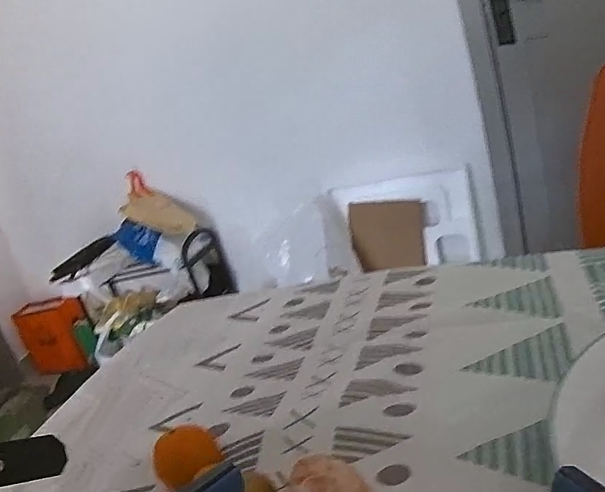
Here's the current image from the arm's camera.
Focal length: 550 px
1. Which is nearest the camera out of the surface at <85, 169> and the surface at <287, 240>? Tell me briefly.
The surface at <287, 240>.
2. What's the distance to the surface at <106, 106> from the camera position? Tell me briefly.
About 6.6 feet.
3. What's the range from the camera to the surface at <422, 27>? Tell me briefly.
5.0 feet, roughly.
4. Give me the direct distance from the surface at <35, 301> to the surface at <422, 27>. Tell me briefly.
About 7.2 feet.
5. please estimate depth for the surface at <412, 349>
Tell me briefly.
Somewhere near 1.2 feet.
